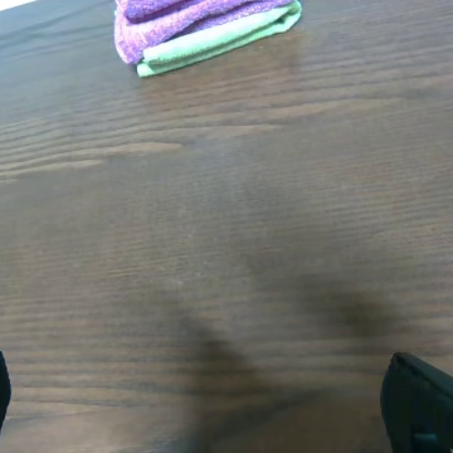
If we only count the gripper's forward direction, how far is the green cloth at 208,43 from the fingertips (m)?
~0.308 meters
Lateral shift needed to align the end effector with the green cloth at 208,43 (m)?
right 0.015 meters
